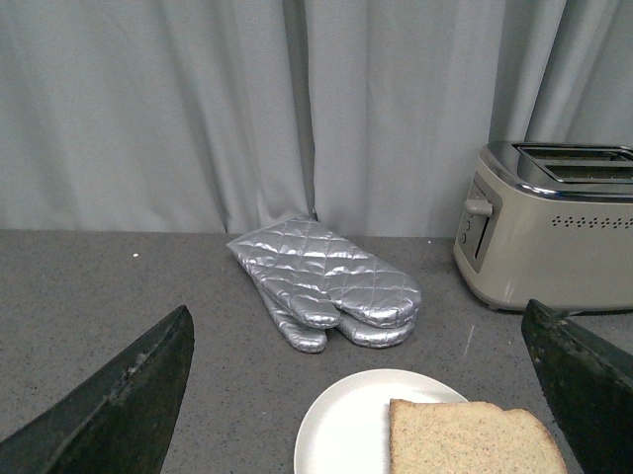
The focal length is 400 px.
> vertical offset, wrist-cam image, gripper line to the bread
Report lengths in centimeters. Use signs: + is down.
26.3
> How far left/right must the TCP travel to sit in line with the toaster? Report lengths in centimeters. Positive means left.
-25.1
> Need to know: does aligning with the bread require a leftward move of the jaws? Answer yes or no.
No.
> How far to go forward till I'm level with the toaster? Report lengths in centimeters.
31.1
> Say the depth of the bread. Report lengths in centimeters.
35.5
